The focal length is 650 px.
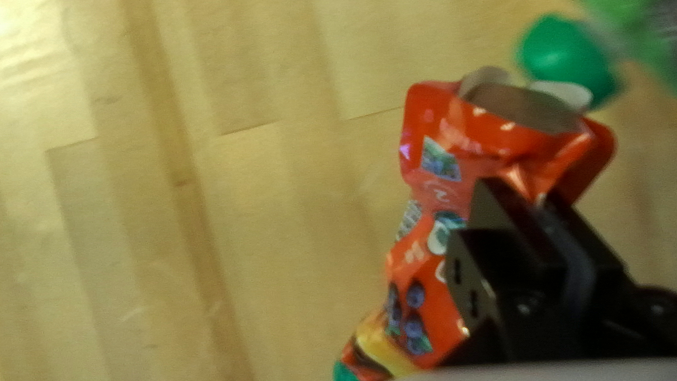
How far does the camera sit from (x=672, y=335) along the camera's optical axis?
0.381ft

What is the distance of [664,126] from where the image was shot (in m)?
0.28

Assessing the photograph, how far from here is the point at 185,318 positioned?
0.981 ft

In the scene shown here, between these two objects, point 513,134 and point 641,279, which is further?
point 641,279

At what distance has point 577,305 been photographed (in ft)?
0.44

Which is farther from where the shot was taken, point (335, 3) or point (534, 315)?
point (335, 3)

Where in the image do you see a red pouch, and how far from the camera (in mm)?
(430,158), 178 mm

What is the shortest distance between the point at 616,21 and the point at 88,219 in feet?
0.75

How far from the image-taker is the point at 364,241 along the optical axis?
29.3cm

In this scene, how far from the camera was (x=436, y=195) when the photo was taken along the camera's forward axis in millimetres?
184

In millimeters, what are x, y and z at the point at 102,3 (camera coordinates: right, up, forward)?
(-106, 85, 287)

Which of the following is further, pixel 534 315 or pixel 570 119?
pixel 570 119

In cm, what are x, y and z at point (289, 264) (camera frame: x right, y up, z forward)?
(-2.3, -3.4, 29.5)

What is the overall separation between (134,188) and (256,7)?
98mm

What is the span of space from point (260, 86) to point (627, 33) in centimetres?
14.5

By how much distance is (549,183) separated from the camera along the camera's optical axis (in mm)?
155

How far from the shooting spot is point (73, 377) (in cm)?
30.4

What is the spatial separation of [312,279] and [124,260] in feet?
0.29
